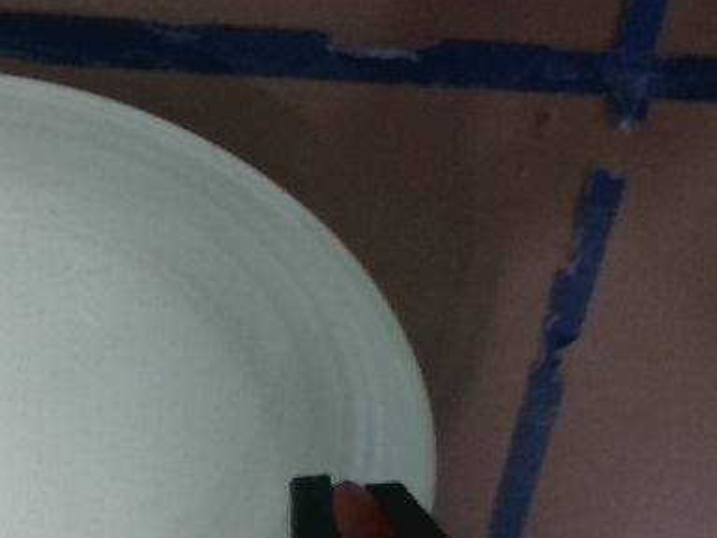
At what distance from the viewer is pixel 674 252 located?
0.206 meters

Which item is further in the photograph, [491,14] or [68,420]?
[68,420]

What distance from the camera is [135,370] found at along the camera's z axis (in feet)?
0.653

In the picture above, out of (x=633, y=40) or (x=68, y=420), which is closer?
(x=633, y=40)

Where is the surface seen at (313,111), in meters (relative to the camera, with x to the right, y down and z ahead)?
(-0.009, -0.033, 0.179)

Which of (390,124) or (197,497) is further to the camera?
(197,497)

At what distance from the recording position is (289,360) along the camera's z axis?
0.190 meters

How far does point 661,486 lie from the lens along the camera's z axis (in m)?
0.244

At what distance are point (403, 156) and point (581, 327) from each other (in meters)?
0.064

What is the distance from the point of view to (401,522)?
143 millimetres

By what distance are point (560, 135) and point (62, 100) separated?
103mm

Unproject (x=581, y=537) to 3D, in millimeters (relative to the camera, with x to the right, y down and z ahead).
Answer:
(61, 74, 250)

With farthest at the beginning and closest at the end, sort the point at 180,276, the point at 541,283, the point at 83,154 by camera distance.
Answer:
the point at 541,283, the point at 180,276, the point at 83,154

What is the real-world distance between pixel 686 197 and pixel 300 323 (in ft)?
0.297

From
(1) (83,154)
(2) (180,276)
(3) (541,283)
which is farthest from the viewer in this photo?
(3) (541,283)

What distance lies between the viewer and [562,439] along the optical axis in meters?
0.232

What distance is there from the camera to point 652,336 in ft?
0.714

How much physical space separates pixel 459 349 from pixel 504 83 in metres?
0.067

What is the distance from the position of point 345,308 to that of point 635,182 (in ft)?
0.235

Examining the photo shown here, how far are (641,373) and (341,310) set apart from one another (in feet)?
0.290

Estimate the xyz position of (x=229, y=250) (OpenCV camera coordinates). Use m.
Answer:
(-0.027, -0.004, 0.178)

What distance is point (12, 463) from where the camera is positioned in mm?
209

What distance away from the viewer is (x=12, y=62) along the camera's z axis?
168 millimetres
